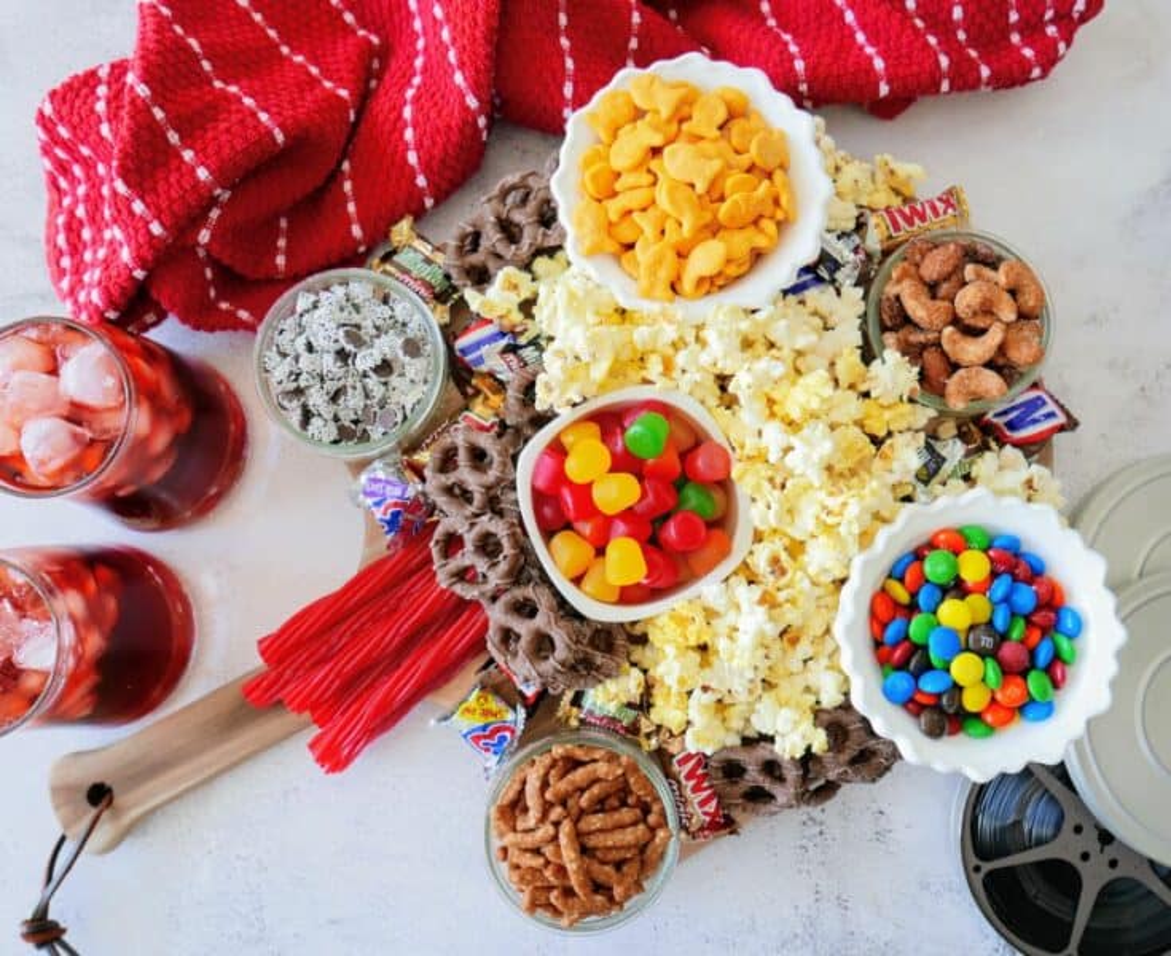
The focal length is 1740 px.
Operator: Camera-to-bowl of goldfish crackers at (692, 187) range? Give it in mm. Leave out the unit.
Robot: 752
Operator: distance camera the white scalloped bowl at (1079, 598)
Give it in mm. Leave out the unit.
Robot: 740
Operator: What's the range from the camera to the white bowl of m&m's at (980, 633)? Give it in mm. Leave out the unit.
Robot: 737
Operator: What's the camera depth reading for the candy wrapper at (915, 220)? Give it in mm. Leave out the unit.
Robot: 802
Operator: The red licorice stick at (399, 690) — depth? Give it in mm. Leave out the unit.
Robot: 797
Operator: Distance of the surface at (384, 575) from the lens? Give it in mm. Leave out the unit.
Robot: 804
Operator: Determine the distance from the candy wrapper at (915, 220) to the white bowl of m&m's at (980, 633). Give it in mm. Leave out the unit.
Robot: 196
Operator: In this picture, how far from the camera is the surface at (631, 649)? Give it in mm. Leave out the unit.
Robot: 778
